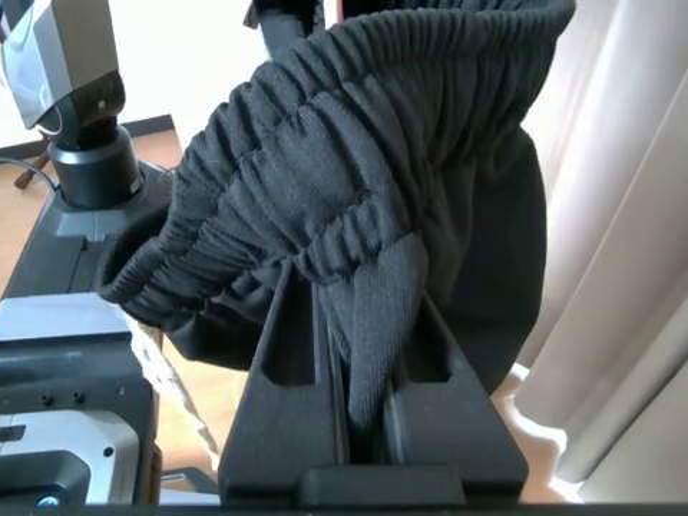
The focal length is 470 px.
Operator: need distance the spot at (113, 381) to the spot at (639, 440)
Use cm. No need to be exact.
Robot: 97
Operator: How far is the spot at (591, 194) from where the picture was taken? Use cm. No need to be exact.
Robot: 82
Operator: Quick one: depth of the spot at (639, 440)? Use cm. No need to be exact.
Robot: 93
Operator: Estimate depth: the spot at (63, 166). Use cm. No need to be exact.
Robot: 46
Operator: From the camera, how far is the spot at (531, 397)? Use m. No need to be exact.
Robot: 1.22
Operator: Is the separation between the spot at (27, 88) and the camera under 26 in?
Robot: Yes
